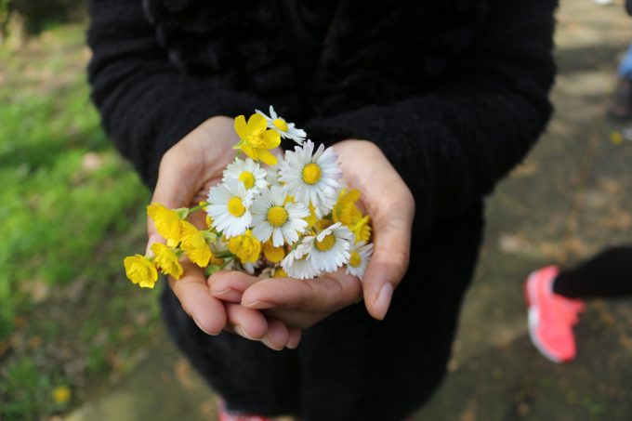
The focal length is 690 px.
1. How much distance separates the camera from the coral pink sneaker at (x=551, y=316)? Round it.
About 136 centimetres from the camera.
